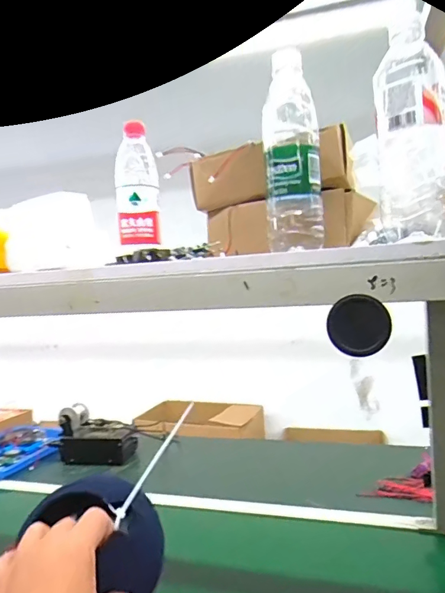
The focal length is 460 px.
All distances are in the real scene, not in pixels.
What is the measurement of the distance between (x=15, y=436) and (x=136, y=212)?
1014 mm

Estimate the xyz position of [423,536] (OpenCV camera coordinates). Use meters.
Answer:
(0.372, 0.443, 0.847)

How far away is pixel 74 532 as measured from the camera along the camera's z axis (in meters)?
0.344

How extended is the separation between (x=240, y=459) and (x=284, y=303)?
99.5 centimetres

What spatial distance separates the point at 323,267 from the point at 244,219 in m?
0.155

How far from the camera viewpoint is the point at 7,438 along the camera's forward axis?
1.396 metres

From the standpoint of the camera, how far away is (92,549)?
34.0 centimetres

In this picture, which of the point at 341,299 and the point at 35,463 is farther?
the point at 35,463

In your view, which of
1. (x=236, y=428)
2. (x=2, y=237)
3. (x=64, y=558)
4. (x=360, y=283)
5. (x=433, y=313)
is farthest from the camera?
(x=236, y=428)

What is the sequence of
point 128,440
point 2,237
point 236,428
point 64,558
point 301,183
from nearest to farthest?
point 64,558 → point 301,183 → point 2,237 → point 128,440 → point 236,428

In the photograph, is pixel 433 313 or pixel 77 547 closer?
pixel 77 547

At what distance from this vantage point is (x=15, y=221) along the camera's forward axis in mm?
626

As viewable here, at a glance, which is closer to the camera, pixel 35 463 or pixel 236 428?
pixel 35 463

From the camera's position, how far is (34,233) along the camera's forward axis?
0.634 meters

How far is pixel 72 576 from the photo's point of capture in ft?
1.040

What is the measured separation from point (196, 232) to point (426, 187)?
35.1cm

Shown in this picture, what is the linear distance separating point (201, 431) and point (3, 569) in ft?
6.505

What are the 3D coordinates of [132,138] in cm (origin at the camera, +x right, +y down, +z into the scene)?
(-14.1, -24.7, 71.7)

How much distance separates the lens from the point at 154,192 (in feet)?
2.385

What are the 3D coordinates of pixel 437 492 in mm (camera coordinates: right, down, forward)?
(401, 365, 855)

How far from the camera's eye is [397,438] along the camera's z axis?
2.603 m

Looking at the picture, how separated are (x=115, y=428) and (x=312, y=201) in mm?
1018

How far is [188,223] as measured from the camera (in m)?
0.723
